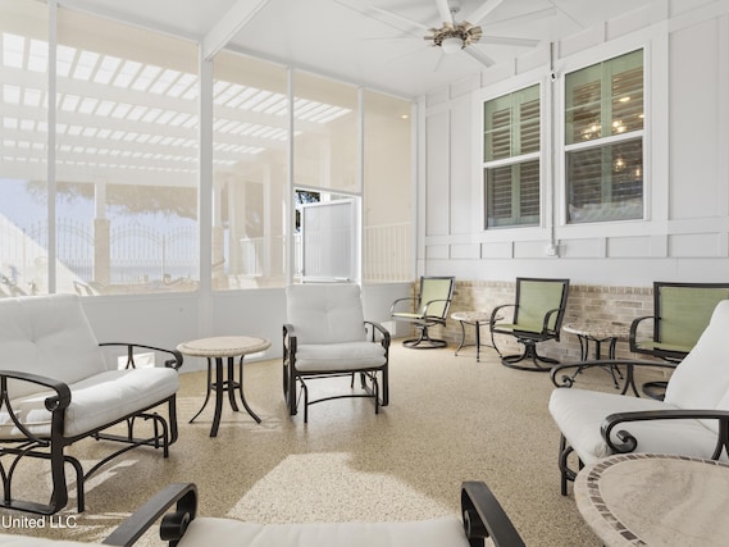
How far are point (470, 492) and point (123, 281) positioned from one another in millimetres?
4311

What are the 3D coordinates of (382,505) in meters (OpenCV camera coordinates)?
(0.09, 1.12, 2.05)

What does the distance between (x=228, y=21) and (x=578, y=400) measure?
4.68 m

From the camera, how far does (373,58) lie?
5522mm

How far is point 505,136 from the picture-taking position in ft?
18.9

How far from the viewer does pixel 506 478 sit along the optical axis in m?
2.29

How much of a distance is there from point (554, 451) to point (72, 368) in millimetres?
2937

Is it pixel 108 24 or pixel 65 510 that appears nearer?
pixel 65 510

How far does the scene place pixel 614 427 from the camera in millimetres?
1665

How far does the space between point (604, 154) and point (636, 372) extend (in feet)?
8.02

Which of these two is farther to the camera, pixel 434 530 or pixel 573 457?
pixel 573 457

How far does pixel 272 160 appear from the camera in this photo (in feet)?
17.8

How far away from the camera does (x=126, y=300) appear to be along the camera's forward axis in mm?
4374

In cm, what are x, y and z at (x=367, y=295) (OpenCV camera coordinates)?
(4, 32, 631)

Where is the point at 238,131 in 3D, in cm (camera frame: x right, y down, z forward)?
(-152, -172, 518)

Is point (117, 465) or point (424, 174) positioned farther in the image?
point (424, 174)

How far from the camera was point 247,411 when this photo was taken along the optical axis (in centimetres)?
317

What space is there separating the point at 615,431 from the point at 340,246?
513 centimetres

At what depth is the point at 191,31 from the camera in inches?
187

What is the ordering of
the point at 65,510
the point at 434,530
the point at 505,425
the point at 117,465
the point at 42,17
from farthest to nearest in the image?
the point at 42,17 → the point at 505,425 → the point at 117,465 → the point at 65,510 → the point at 434,530

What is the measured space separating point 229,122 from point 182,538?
484cm

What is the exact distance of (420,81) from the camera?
629 centimetres

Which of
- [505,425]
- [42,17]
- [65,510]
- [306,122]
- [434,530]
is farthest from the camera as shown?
[306,122]
